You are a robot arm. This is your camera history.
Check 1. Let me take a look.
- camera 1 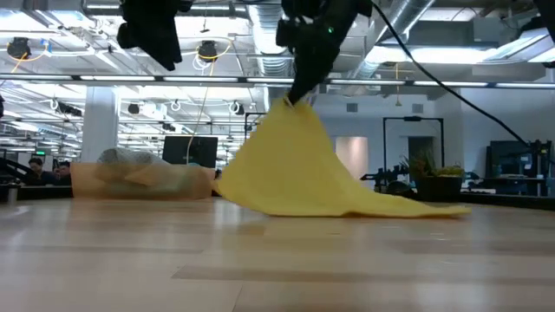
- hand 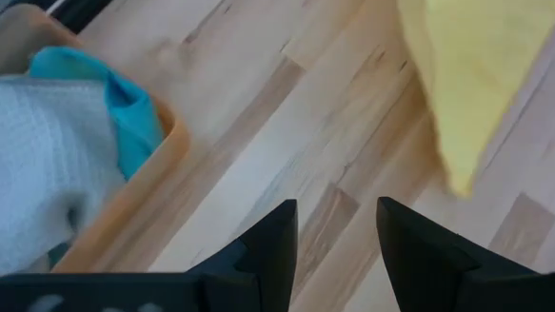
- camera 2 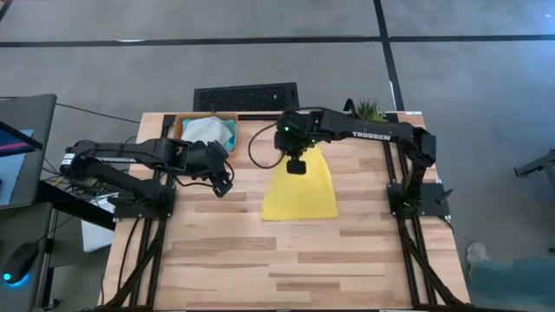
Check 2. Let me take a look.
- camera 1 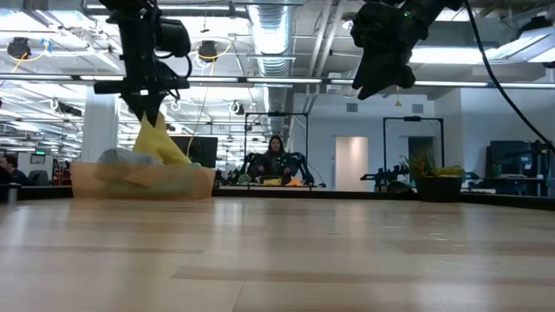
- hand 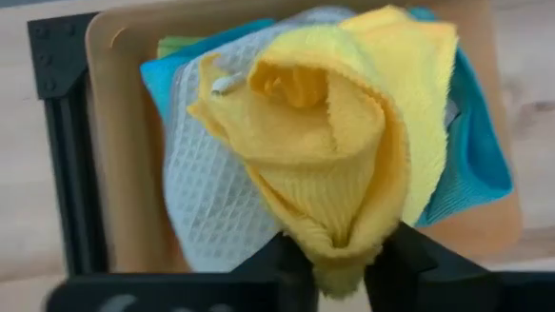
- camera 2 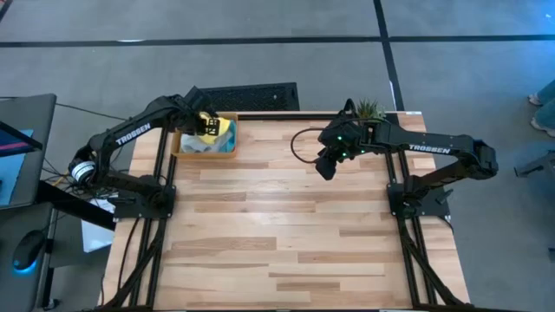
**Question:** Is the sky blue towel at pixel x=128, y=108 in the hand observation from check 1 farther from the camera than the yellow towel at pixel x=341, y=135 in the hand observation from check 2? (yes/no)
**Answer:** Yes

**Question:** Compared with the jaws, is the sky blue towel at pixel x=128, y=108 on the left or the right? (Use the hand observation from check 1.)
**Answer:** Left

